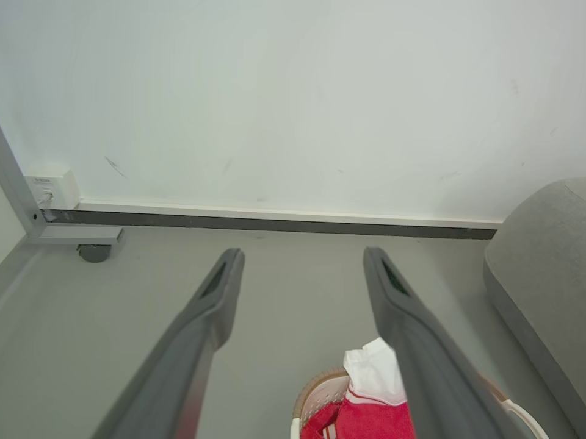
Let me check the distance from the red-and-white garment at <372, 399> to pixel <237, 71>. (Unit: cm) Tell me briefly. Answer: roughly 61.9 centimeters
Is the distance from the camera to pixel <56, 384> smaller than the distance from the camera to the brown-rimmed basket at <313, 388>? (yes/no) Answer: No
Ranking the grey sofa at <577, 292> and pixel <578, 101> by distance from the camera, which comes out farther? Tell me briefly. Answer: Pixel <578, 101> is farther.
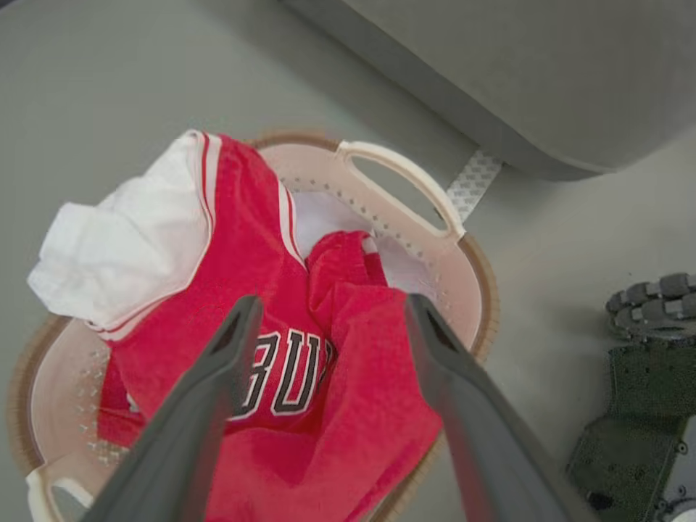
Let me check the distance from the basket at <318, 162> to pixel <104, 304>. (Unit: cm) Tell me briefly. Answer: roughly 18.2 centimeters
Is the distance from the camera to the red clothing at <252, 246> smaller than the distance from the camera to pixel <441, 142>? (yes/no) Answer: Yes
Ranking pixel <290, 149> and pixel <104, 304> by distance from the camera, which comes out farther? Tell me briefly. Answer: Pixel <290, 149> is farther.
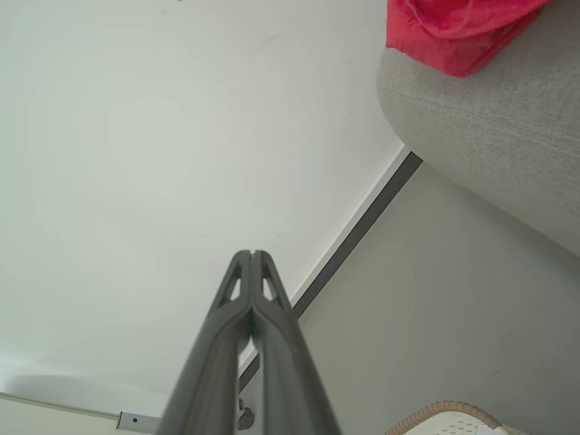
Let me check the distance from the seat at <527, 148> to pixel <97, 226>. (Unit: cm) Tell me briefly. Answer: roughly 74.7 centimeters
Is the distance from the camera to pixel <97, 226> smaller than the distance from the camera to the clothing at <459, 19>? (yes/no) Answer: No
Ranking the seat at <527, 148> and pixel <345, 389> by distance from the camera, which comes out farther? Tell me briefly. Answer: Pixel <345, 389> is farther.
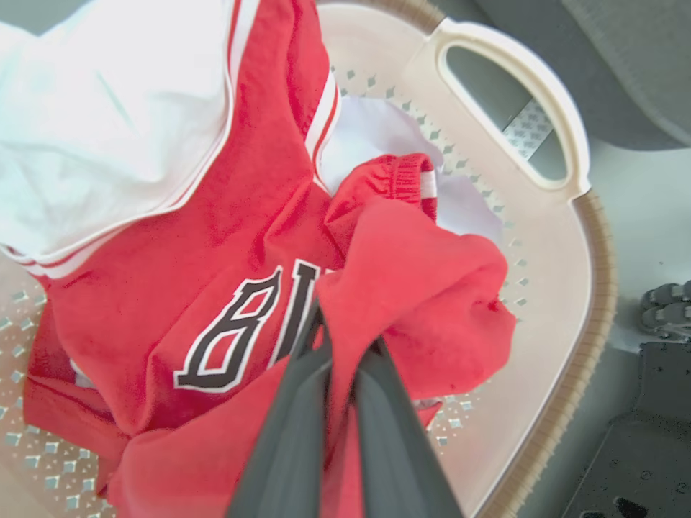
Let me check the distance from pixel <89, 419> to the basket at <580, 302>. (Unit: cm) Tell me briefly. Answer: roughly 25.3 centimeters
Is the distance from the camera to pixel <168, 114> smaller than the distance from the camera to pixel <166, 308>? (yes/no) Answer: Yes
